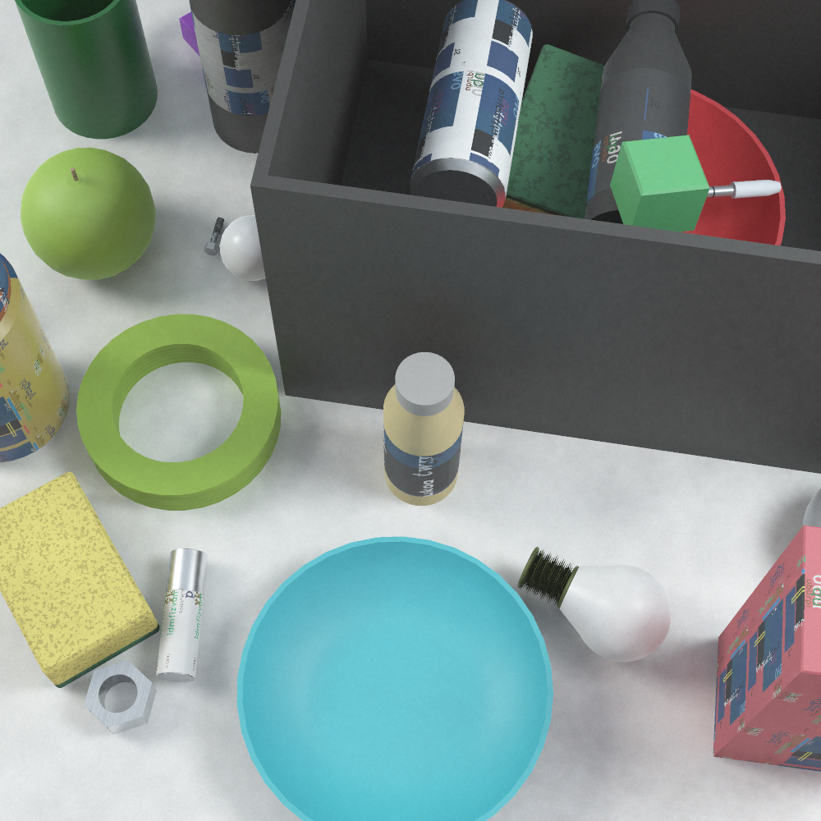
- Which sits further from the lens, point (586,123) or the block at (659,184)?
- point (586,123)
- dist the block at (659,184) to the nut at (108,681)? No need to be exact.
- approximately 39 cm
- Please tell me the depth of the sponge at (68,582) as seen from the camera. No need to be exact.
- approximately 75 cm
- depth from camera for point (254,265)
No need to be exact.
- approximately 84 cm
